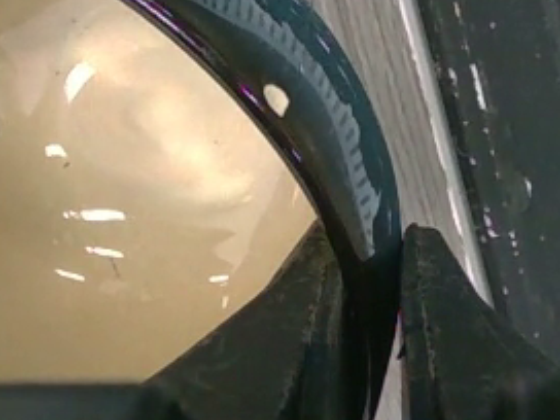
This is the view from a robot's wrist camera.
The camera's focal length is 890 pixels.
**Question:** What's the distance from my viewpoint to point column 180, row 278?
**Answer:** Approximately 6.8 inches.

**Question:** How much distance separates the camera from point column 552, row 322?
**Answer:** The camera is 13.0 inches from point column 552, row 322.

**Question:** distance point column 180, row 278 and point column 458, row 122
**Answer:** About 6.8 inches, straight-line.

